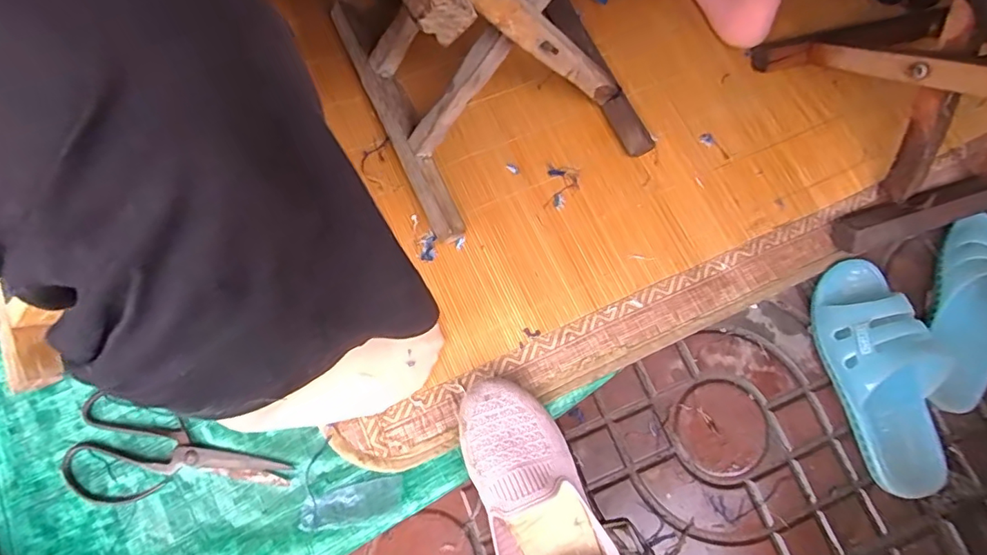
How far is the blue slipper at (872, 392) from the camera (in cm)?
48.8
